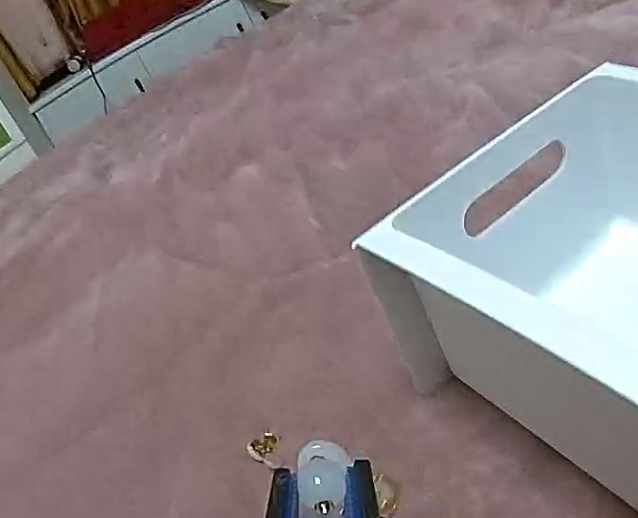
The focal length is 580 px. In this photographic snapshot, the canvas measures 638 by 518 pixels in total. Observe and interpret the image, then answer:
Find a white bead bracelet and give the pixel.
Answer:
[322,492]

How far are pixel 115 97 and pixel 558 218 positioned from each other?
158.5cm

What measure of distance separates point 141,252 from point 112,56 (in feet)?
4.38

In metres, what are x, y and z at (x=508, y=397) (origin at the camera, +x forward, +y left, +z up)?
(0.236, -0.082, -0.058)

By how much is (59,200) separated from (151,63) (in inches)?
36.85

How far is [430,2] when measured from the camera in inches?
25.00

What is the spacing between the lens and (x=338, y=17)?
0.94m

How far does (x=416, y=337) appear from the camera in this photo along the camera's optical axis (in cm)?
27.2

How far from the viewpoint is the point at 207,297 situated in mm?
410

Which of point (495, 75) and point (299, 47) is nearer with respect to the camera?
point (495, 75)

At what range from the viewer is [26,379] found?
43.5 cm

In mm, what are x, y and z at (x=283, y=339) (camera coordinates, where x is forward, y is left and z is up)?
(352, 22, -49)

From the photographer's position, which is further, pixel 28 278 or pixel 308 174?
pixel 28 278

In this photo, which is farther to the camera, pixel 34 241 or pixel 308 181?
pixel 34 241

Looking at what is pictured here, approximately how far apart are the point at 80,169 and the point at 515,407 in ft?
2.86

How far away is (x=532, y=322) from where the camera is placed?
0.548 ft

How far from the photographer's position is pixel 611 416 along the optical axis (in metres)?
0.16

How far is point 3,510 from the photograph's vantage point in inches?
13.09
